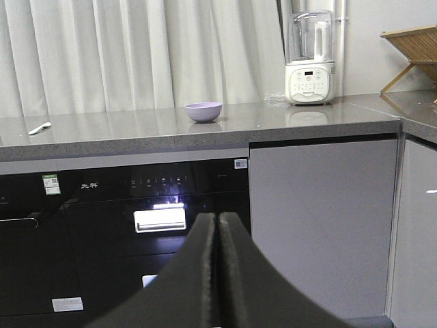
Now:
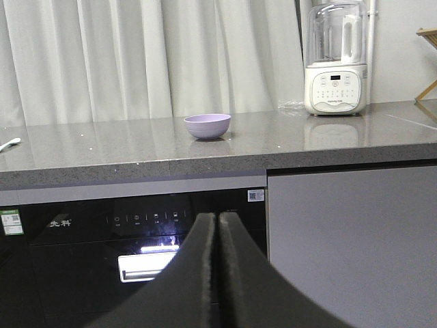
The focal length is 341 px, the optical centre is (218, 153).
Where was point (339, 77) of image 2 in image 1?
[311, 73]
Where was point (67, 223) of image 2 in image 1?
[95, 185]
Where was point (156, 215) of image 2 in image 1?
[163, 179]
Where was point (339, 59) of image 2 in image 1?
[313, 58]
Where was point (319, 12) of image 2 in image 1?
[296, 19]
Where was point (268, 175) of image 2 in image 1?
[249, 148]
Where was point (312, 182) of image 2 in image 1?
[284, 153]
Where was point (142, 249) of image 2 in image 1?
[153, 205]
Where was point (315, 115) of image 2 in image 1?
[294, 105]
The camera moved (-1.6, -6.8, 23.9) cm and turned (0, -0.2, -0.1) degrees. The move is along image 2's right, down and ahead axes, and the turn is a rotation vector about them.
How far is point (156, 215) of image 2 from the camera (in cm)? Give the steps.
In image 1: (163, 179)
Lens distortion: small
With the camera's turn undone = (163, 179) rotated by (0, 0.2, 0.1) degrees = (164, 179)
Parallax in y = 179 − 215 = -36 px
Pixels from centre = 179 − 153 = 26 px
Depth = (focal length × move down − pixels from centre × move ahead) ÷ parallax = (341 × (-6.8) − 26 × 23.9) ÷ (-36) = (-2318.8 − 621.4) ÷ (-36) = -2940.2 ÷ (-36) = 81.7 cm
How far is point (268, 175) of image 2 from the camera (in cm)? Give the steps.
In image 1: (249, 148)
Lens distortion: small
With the camera's turn undone = (249, 148) rotated by (0, 0.2, 0.1) degrees = (250, 148)
Parallax in y = 148 − 175 = -27 px
Pixels from centre = 148 − 153 = -5 px
Depth = (focal length × move down − pixels from centre × move ahead) ÷ parallax = (341 × (-6.8) − (-5) × 23.9) ÷ (-27) = (-2318.8 − (-119.5)) ÷ (-27) = -2199.3 ÷ (-27) = 81.5 cm
